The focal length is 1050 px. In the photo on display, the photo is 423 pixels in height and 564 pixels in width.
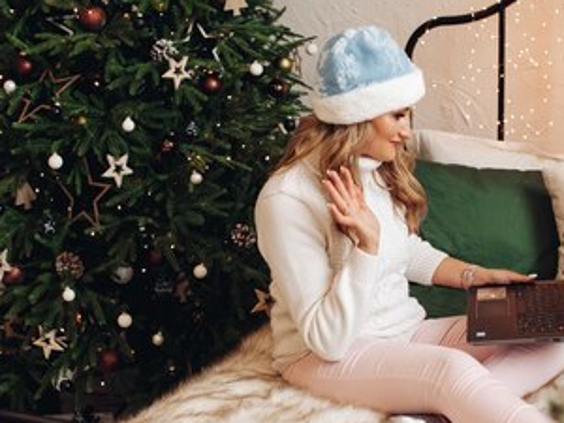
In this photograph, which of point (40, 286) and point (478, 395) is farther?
point (40, 286)

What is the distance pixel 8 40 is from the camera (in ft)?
8.17

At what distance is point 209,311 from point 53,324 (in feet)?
1.29

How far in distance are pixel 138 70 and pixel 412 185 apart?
0.71 meters

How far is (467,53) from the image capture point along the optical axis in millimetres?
3013

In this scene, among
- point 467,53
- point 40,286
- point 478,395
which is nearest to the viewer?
point 478,395

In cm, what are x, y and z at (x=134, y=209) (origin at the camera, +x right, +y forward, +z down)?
(-35, 252, 0)

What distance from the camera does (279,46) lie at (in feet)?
8.78

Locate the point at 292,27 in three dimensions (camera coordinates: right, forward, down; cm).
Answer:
(3, 324, -57)

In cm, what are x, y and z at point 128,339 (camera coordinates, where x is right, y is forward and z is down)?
(-38, 266, 32)

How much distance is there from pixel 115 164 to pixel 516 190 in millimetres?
940

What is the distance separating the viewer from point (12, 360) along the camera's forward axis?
8.78 feet

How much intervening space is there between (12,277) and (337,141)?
933 millimetres

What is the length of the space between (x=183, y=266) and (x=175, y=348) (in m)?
0.21

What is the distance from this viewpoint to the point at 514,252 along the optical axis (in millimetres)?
2415

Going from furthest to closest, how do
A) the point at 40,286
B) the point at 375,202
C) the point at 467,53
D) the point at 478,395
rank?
the point at 467,53
the point at 40,286
the point at 375,202
the point at 478,395

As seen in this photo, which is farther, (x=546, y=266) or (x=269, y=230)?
(x=546, y=266)

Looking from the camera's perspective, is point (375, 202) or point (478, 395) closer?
point (478, 395)

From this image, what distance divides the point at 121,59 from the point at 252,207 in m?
0.50

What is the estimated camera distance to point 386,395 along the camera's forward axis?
1872 millimetres

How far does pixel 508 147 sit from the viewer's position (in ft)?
8.80

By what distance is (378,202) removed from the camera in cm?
210

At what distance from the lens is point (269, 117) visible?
2.62 metres
